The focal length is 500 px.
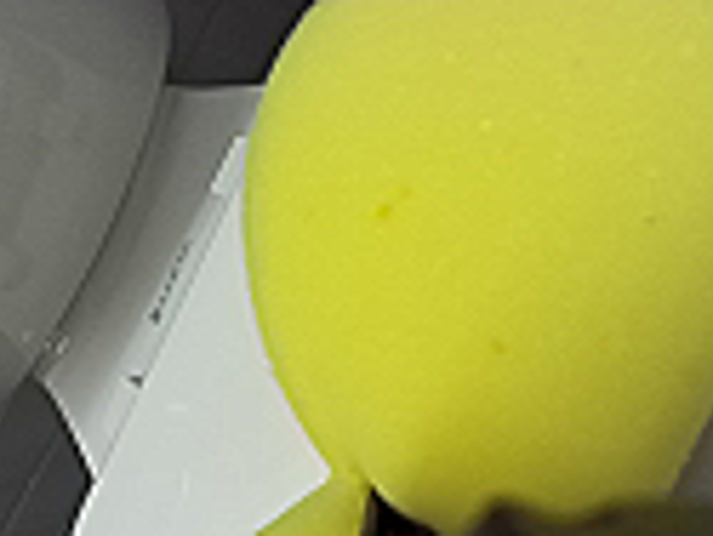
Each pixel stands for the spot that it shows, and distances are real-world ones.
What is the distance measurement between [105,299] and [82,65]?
13.8cm

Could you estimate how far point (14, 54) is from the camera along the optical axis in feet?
0.844

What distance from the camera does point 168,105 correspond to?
1.010ft

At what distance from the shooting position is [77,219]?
0.955ft

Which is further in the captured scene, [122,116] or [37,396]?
[37,396]

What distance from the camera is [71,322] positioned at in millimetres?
311

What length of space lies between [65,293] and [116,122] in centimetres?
10.9

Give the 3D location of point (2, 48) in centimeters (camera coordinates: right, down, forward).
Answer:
(-18.4, -11.4, 25.4)

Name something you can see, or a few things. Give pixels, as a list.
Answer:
- sponge (521, 242)
- flat white lid (202, 441)

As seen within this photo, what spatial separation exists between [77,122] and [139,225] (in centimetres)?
6.7

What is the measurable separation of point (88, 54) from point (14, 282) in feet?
0.451

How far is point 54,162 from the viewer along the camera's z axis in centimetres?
27.9

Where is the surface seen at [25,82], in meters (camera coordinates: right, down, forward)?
(-0.177, -0.100, 0.263)

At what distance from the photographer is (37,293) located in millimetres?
291

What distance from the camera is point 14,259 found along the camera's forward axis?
0.278 metres

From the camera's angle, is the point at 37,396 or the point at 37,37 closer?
the point at 37,37

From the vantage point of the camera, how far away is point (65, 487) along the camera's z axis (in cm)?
62.5
